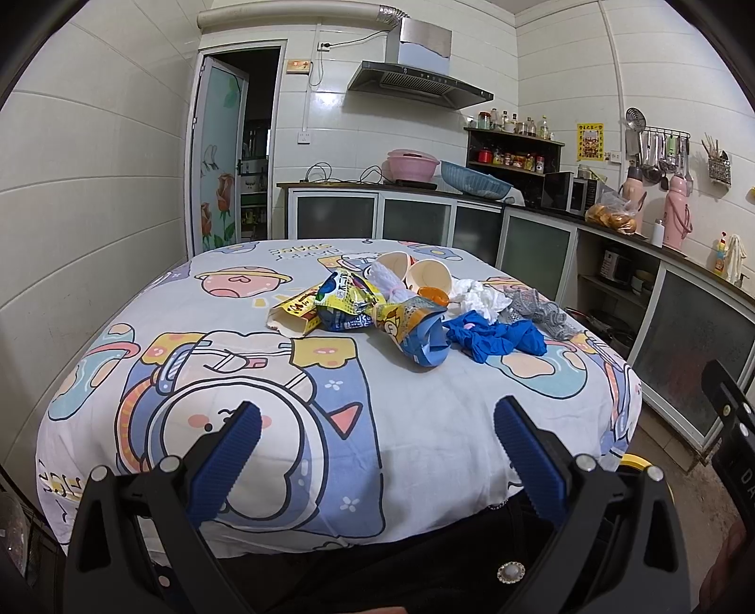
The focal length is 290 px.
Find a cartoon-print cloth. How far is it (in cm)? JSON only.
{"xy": [373, 446], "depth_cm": 21.0}
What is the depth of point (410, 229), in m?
1.670
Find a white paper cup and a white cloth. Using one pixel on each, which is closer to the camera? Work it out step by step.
White paper cup: pixel (433, 274), depth: about 45.7 cm
White cloth: pixel (470, 295), depth: about 40.0 cm
Depths: 40.0 < 45.7
Closer: white cloth
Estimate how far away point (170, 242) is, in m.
1.554
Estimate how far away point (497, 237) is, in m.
1.850
